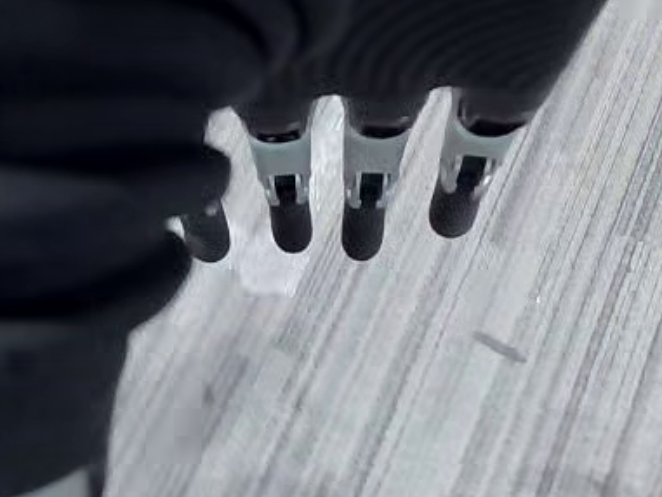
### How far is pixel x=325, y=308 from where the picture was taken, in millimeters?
630mm from the camera.

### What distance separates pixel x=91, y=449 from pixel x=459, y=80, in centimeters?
About 8.2cm, straight-line.

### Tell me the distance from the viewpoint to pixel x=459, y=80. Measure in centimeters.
It's about 9.6cm away.

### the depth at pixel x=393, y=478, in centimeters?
Maybe 55.4cm.

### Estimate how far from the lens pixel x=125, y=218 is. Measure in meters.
About 0.061m from the camera.

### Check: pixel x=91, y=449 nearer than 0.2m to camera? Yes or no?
yes

